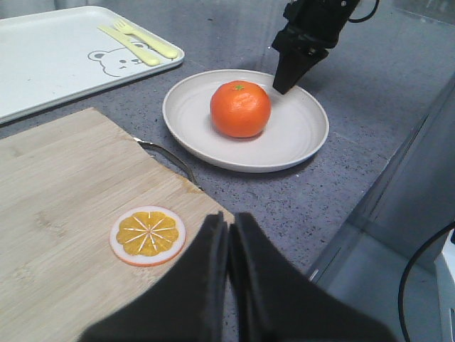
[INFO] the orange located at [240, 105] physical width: 70 mm
